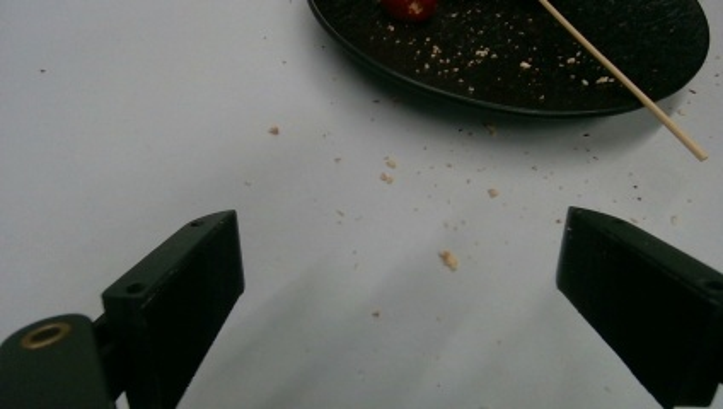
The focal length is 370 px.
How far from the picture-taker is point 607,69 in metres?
0.167

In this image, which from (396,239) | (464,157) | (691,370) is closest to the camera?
(691,370)

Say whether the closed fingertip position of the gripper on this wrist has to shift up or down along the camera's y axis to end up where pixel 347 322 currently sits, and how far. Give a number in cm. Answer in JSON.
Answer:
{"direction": "down", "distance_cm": 3.1}

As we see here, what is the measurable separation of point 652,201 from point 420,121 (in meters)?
0.102

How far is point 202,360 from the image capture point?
0.076 metres

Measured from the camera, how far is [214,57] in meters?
0.189

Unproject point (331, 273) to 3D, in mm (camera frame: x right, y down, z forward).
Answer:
(-11, 24, 130)

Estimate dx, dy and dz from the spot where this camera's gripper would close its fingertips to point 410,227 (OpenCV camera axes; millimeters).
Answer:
(9, 1, 27)

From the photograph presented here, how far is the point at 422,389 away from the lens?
4.38 inches

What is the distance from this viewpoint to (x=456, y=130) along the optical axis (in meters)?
0.169

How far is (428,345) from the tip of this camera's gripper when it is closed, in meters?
0.039

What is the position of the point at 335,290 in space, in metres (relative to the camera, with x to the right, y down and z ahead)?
(-0.009, 0.029, 0.127)

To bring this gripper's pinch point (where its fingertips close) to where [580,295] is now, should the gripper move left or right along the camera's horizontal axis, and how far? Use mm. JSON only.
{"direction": "right", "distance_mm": 42}

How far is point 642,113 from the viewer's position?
0.591ft

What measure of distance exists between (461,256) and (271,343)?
0.072 metres

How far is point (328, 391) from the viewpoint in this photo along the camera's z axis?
110 mm

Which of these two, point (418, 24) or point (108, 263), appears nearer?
point (108, 263)

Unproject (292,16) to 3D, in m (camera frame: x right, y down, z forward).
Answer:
(-0.040, -0.109, 0.211)

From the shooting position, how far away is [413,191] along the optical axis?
150 millimetres

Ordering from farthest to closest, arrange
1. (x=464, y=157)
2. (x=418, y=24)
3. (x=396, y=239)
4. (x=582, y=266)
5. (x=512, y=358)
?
(x=418, y=24) > (x=464, y=157) > (x=396, y=239) > (x=512, y=358) > (x=582, y=266)

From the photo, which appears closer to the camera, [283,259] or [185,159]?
[283,259]

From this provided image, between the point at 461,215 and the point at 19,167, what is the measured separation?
0.178m

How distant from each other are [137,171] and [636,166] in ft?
0.700

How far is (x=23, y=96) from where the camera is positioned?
6.68 inches

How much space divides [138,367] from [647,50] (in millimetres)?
239

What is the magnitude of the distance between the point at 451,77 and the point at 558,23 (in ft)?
0.303
